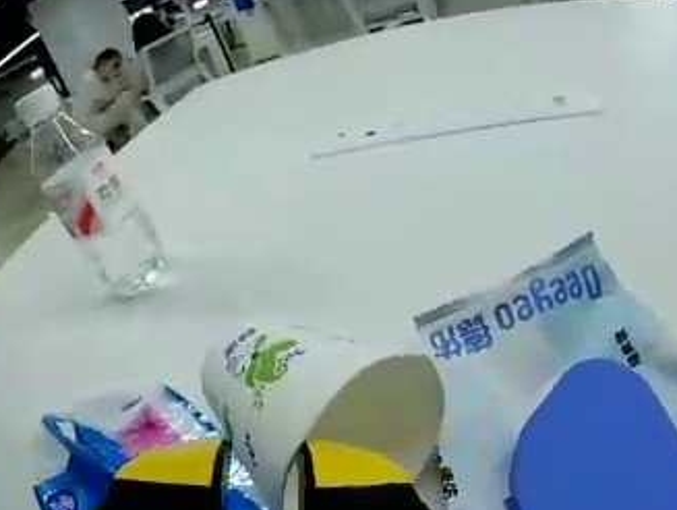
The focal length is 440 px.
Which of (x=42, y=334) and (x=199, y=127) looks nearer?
(x=42, y=334)

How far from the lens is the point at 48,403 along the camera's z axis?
9.54 inches

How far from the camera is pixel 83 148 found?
0.262 metres

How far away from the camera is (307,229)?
325mm

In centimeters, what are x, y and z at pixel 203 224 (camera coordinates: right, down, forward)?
(-12.2, -2.7, 38.4)

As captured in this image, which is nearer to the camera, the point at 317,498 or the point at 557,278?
the point at 317,498

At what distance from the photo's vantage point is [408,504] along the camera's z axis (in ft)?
0.264

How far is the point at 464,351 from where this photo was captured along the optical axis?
0.187m

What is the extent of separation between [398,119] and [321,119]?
11.0cm

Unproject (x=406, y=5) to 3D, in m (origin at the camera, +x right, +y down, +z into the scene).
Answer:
(0.526, -1.654, 2.582)

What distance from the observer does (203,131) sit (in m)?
0.632

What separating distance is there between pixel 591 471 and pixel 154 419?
0.680ft

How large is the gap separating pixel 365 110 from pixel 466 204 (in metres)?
0.245

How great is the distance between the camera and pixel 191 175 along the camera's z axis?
1.636 feet

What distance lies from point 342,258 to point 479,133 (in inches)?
7.33

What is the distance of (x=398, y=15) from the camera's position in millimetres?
2620

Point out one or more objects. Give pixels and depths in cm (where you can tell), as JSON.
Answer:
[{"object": "wipes pack", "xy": [611, 469]}, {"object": "blue packet", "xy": [79, 498], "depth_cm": 16.7}, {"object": "paper cup", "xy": [317, 390], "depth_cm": 12.1}]

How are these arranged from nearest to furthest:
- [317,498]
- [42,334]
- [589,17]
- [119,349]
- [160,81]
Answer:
1. [317,498]
2. [119,349]
3. [42,334]
4. [589,17]
5. [160,81]
